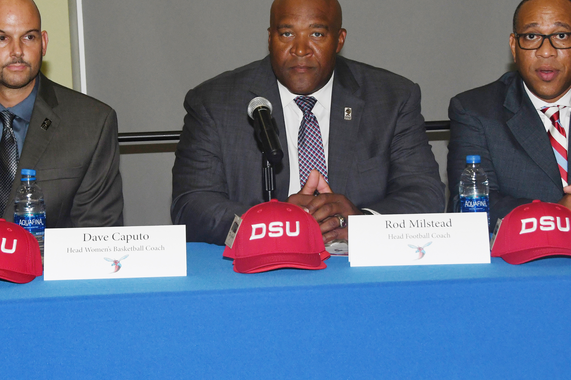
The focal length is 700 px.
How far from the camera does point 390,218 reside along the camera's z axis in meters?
1.63

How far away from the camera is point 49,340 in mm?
1401

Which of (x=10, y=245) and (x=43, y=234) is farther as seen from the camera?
(x=43, y=234)

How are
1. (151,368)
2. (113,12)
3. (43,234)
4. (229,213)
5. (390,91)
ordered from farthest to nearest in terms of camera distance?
(113,12)
(390,91)
(229,213)
(43,234)
(151,368)

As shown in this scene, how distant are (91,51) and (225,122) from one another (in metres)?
1.66

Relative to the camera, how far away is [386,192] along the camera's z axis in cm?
253

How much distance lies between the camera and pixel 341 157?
250cm

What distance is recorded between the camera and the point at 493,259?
1.65 m

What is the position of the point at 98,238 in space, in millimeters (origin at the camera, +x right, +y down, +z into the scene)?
(-420, 109, 1571)

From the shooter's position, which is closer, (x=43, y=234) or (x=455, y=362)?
(x=455, y=362)

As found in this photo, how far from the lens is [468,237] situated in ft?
5.32

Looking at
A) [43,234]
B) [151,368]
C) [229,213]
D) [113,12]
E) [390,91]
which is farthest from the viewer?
[113,12]

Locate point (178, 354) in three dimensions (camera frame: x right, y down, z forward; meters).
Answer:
(-0.21, 0.33, 1.42)

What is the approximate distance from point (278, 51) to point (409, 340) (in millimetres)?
1361

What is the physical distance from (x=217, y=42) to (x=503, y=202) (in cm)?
210

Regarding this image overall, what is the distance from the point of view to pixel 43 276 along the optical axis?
5.10ft

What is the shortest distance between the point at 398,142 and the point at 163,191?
186cm

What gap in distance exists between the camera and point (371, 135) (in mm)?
2542

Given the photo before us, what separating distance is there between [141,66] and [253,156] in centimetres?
162

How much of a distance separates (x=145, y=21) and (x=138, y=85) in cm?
36

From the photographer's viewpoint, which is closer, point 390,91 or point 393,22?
point 390,91

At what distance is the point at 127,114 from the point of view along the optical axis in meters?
3.91

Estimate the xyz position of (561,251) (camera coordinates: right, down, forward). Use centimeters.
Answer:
(61, 14, 157)
